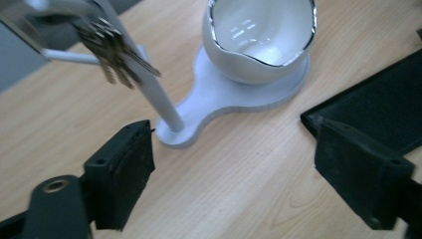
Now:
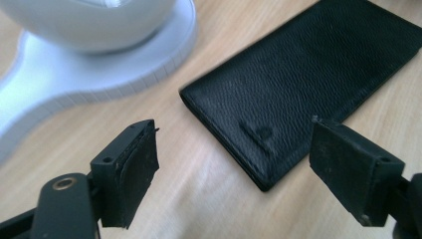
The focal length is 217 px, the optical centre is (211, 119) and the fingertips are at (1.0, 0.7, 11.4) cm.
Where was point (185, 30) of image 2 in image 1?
[302, 72]
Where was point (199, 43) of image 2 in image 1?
[309, 79]
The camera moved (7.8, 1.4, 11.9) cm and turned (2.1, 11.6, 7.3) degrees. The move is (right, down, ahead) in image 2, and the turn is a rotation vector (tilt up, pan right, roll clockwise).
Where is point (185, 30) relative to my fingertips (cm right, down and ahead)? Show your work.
Same point in image 1: (302, 72)
Lens distortion: small
Corrected for the turn = (302, 72) rotated by (-2.1, -11.6, -7.3) degrees = (248, 75)
Disparity in x = 248 - 185 = 63 px
Pixels from centre = 248 - 211 = 37 px
Depth = (focal length * move right - pixels from centre * move ahead) / disparity = (217 * 7.8 - 37 * 11.9) / 63 = (1692.6 - 440.3) / 63 = 1252.3 / 63 = 19.9 cm
Right of the camera = (x - centre x) * depth / focal length = (185 - 211) * 19.9 / 217 = -2.4 cm
Down from the camera = (y - centre y) * depth / focal length = (30 - 119) * 19.9 / 217 = -8.2 cm
Offset = (right, down, depth) - fingertips = (-2.4, -8.2, 19.9) - (1.0, 0.7, 11.4) = (-3.4, -8.9, 8.5) cm
Would the fingertips close on that exact spot? no
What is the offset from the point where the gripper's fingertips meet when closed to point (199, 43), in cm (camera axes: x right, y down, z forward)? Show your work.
Same point in image 1: (309, 79)
Lens distortion: small
Corrected for the turn = (309, 79) rotated by (-2.1, -11.6, -7.3) degrees = (255, 81)
Disparity in x = 255 - 199 = 56 px
Pixels from centre = 255 - 211 = 44 px
Depth = (focal length * move right - pixels from centre * move ahead) / disparity = (217 * 7.8 - 44 * 11.9) / 56 = (1692.6 - 523.6) / 56 = 1169 / 56 = 20.9 cm
Right of the camera = (x - centre x) * depth / focal length = (199 - 211) * 20.9 / 217 = -1.2 cm
Down from the camera = (y - centre y) * depth / focal length = (43 - 119) * 20.9 / 217 = -7.3 cm
Offset = (right, down, depth) - fingertips = (-1.2, -7.3, 20.9) - (1.0, 0.7, 11.4) = (-2.2, -8.0, 9.5) cm
Would the fingertips close on that exact spot? no
